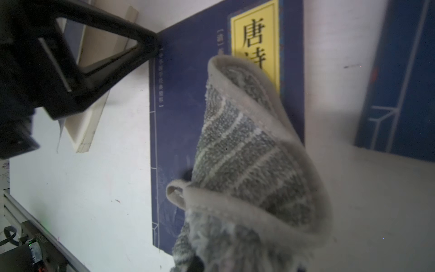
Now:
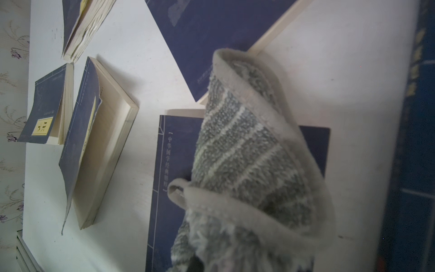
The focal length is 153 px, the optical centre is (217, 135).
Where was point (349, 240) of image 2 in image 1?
[358, 66]
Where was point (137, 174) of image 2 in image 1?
[138, 79]
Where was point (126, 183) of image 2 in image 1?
[127, 94]
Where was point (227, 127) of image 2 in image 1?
moved
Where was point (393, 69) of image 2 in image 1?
out of view
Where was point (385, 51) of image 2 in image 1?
out of view
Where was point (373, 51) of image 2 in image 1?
out of view
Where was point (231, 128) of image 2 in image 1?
moved
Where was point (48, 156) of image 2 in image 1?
hidden
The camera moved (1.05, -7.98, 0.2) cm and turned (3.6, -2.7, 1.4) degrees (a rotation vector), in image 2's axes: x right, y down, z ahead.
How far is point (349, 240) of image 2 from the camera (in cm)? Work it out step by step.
Same point in image 1: (358, 66)
Lens distortion: small, but non-square pixels can throw off triangulation
Estimated depth: about 7.6 cm
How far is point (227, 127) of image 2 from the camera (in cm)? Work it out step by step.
Same point in image 1: it moved, so can't triangulate
Estimated depth: about 8.1 cm
